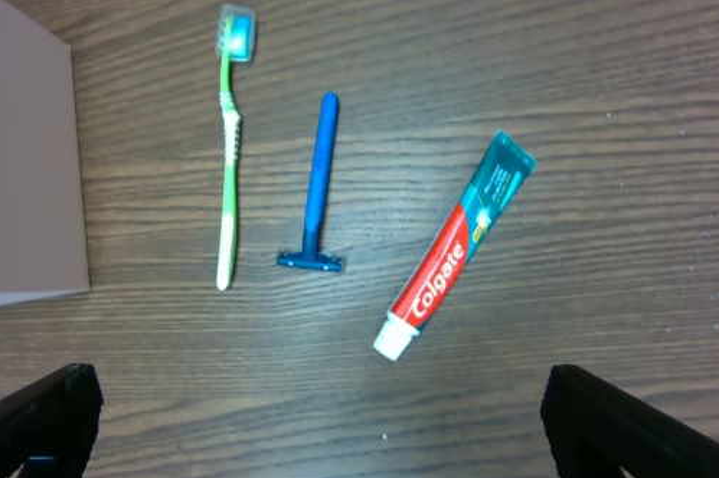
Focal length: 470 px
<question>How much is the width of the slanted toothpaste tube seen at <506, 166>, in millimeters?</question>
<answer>Looks like 23 millimeters.</answer>
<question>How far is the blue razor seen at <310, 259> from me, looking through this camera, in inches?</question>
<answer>Looks like 11.4 inches.</answer>
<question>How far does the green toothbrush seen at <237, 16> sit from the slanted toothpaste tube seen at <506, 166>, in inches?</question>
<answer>roughly 7.9 inches</answer>
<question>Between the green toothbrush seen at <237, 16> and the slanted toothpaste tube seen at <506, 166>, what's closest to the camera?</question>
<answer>The slanted toothpaste tube, by the look of it.</answer>
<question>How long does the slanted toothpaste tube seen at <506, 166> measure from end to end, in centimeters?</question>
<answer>I'd say 14.5 centimeters.</answer>
